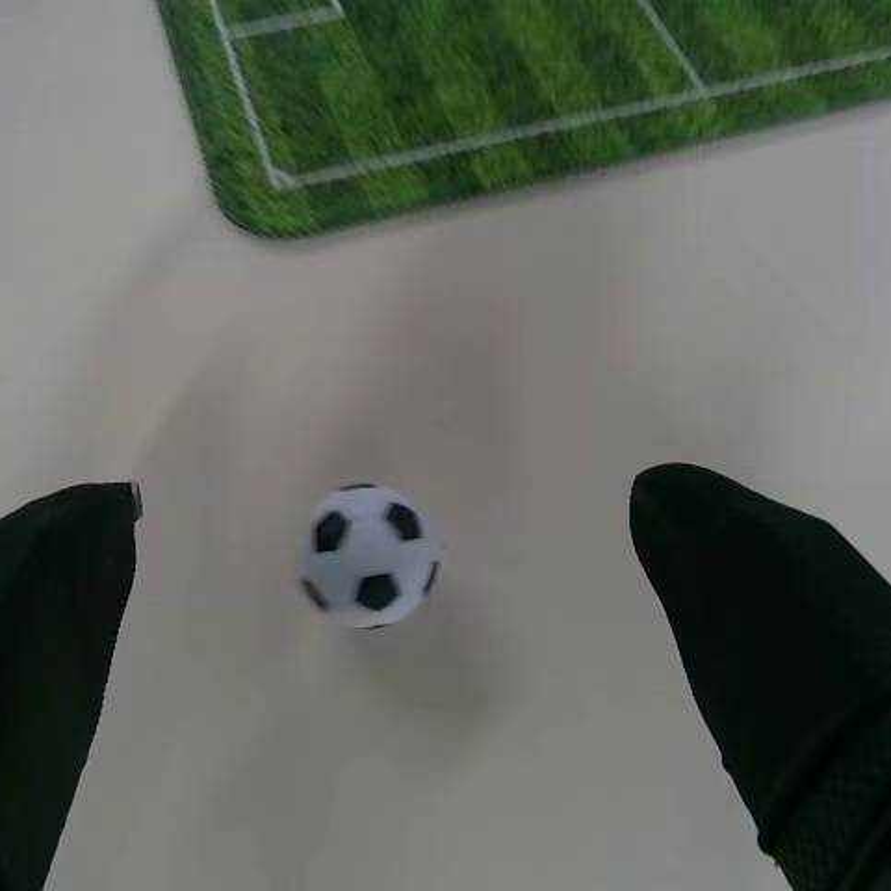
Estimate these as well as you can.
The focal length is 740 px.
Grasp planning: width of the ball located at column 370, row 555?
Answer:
About 2.1 centimetres across.
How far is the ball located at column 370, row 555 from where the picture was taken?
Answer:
Roughly 11.3 centimetres from the viewpoint.
